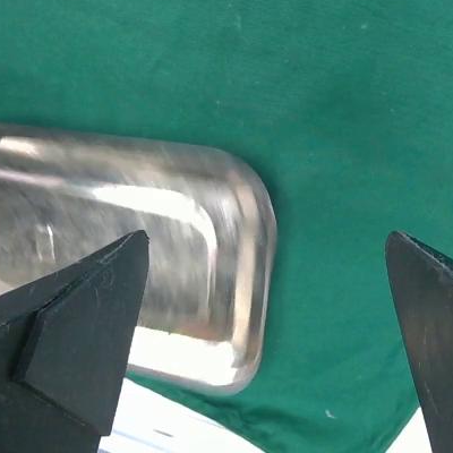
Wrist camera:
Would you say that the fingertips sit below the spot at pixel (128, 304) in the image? No.
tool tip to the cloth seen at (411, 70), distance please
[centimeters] ~12.1 centimeters.
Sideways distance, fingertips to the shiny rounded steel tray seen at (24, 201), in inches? Left: 6.1 inches.
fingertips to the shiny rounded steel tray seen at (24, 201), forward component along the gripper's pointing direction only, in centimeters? ~9.0 centimeters.
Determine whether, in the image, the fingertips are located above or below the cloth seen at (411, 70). Below.
